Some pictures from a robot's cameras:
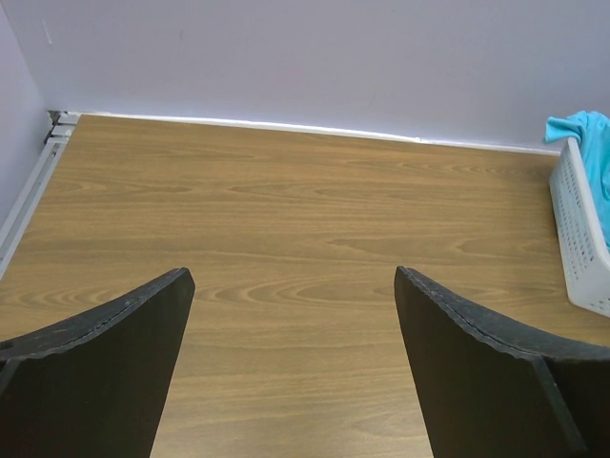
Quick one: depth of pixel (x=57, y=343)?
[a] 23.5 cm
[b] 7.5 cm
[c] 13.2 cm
b

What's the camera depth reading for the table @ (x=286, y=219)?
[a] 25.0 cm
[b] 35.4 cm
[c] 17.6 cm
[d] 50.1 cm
d

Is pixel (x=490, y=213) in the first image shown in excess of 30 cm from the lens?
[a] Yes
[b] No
a

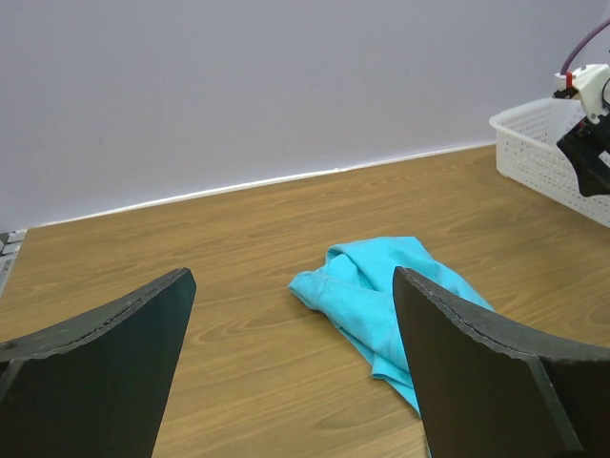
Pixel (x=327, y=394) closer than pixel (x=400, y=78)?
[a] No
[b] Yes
b

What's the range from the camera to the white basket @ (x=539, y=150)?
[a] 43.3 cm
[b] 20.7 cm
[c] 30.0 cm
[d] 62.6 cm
d

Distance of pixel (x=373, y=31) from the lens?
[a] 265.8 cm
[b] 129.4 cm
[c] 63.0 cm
c

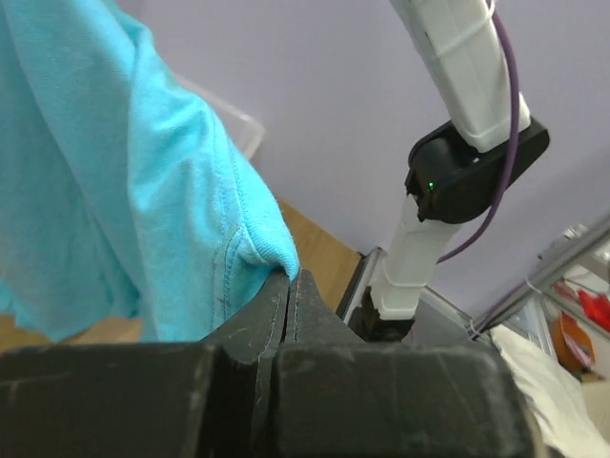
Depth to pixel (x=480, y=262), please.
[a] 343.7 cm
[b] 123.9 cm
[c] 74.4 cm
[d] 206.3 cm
c

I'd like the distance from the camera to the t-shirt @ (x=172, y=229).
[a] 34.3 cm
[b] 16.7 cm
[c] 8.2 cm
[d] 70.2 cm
b

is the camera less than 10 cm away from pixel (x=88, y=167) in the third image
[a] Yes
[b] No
b

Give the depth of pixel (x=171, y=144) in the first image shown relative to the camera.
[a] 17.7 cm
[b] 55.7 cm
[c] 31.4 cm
b

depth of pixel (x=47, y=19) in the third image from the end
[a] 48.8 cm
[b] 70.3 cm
a

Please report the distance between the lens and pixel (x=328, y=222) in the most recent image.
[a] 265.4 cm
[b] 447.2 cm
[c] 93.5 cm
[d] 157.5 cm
c

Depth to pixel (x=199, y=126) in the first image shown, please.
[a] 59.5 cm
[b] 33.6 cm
a

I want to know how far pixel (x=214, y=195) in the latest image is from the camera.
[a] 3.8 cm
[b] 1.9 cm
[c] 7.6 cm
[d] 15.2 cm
d

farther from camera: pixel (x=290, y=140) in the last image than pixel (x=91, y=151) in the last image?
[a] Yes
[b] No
a

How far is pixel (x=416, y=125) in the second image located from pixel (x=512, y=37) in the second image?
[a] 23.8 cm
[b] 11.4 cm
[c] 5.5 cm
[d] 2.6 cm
a

